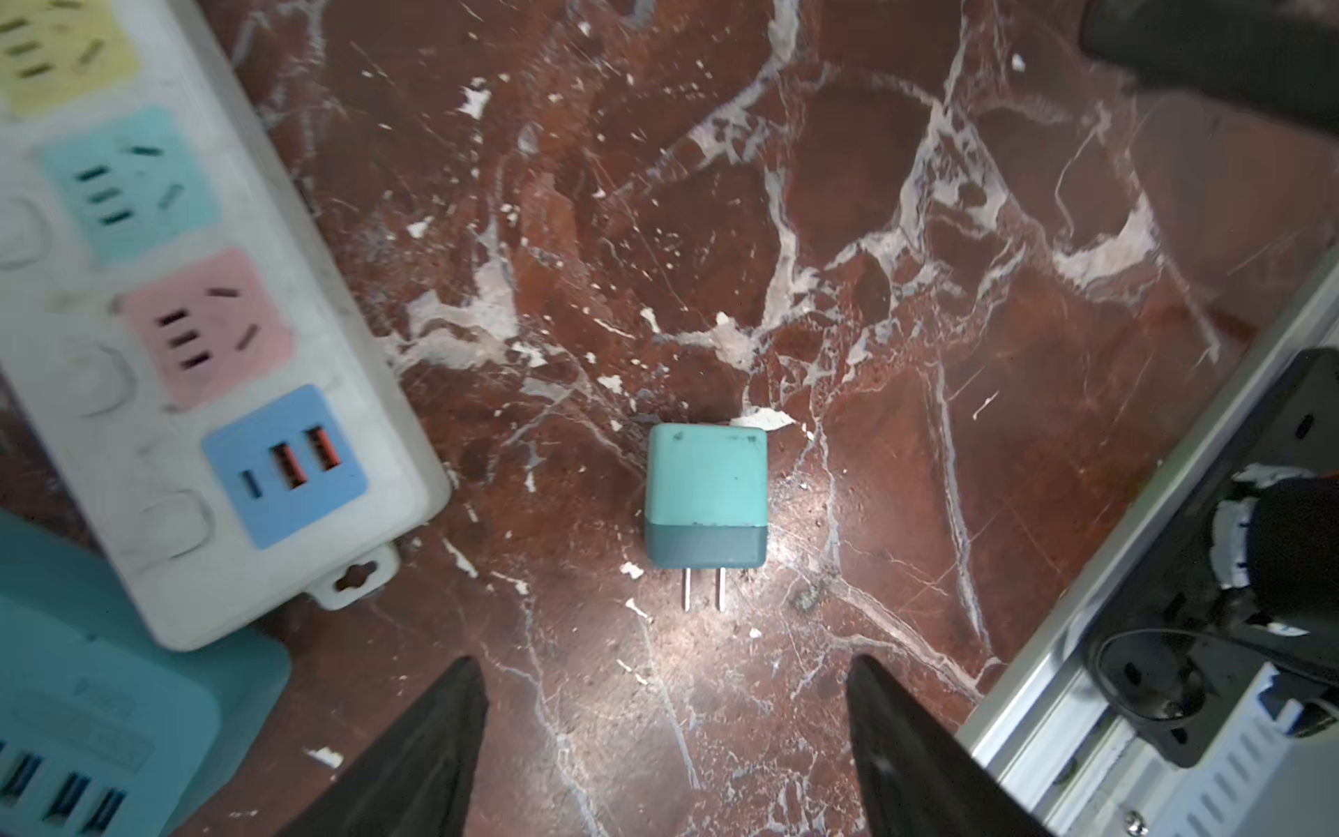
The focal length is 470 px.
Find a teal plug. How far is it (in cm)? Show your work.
Pixel: (708, 460)
Edges: (645, 517), (766, 517)
Span in the image = 766 - 645 = 121 px
Real span ≈ 4.2 cm
Depth = focal length · real span / span in the image = 470 · 4.2 / 121 = 16.3 cm
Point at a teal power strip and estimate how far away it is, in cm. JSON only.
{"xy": [127, 722], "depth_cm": 12.7}
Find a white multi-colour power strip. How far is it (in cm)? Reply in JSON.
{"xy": [202, 381], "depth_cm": 13.3}
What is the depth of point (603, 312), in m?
0.183
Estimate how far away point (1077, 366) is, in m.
0.219
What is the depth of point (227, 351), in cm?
13.4
